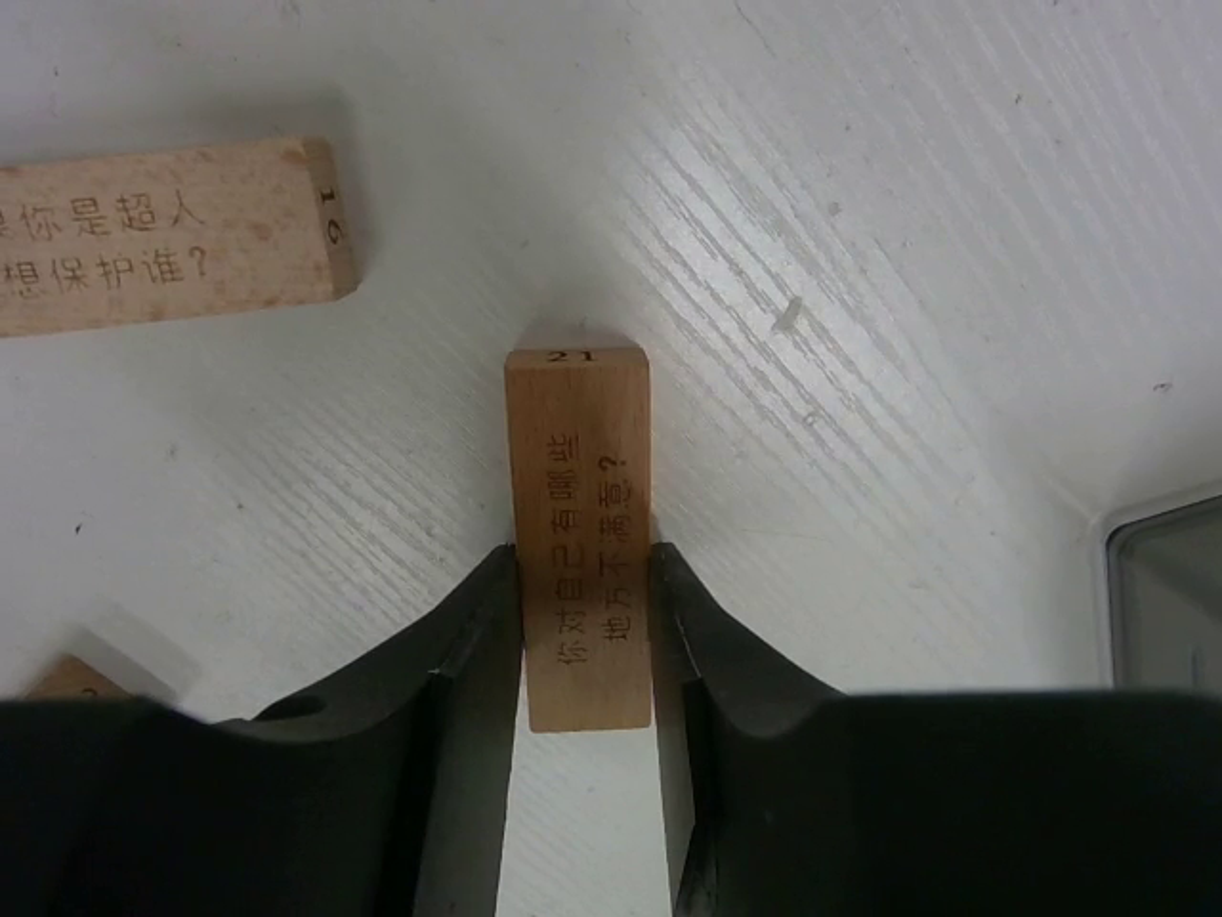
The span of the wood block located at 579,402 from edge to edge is 2 cm.
